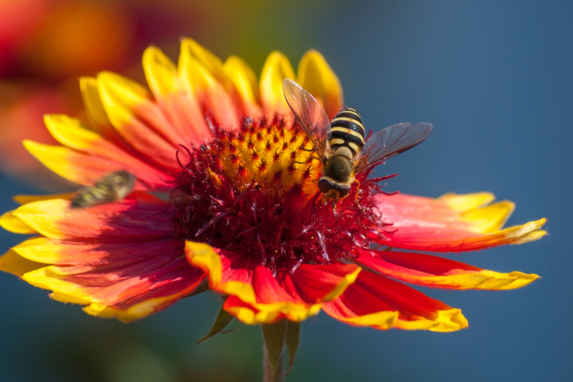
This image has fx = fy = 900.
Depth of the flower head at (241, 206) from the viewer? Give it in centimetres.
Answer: approximately 9.7 cm
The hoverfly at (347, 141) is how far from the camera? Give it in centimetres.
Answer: approximately 10.0 cm
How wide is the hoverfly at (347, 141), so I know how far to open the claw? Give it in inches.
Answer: approximately 0.6 in
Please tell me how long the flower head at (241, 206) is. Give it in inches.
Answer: approximately 2.3 in
